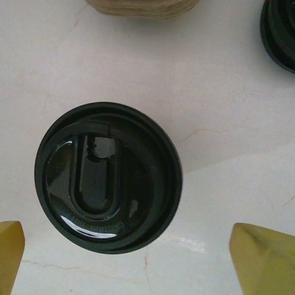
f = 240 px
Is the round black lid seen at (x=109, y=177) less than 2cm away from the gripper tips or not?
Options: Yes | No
No
